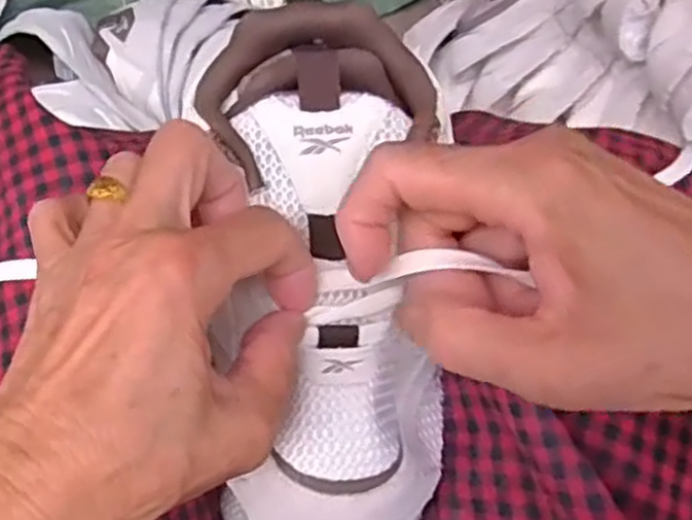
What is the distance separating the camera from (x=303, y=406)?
296 millimetres

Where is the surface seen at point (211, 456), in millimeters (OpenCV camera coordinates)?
(-41, 58, 231)

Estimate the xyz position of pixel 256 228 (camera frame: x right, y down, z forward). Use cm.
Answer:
(-3.0, -1.1, 25.1)

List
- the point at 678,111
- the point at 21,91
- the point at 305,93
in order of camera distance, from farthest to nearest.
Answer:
the point at 678,111 > the point at 21,91 > the point at 305,93

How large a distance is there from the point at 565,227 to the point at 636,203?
0.022 metres

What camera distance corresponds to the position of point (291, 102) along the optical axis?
0.297m

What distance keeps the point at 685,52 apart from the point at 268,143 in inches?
16.09

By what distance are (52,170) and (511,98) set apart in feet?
1.633

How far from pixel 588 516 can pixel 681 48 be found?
1.356 ft

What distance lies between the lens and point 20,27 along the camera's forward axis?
0.695m

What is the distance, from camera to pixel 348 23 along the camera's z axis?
31.3 centimetres

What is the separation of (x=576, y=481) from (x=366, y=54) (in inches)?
7.03

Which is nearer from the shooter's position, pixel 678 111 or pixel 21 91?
pixel 21 91

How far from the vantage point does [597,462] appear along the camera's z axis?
32.1 cm

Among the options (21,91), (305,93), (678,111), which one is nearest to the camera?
(305,93)

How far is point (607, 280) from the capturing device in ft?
0.759

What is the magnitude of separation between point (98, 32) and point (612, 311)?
2.070 feet

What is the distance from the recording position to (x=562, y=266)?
237mm

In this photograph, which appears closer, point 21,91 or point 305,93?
point 305,93

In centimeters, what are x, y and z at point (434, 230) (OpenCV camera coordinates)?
(2.8, -1.1, 27.5)

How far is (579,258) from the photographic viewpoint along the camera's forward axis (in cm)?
23.4

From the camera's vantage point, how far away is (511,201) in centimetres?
23.5
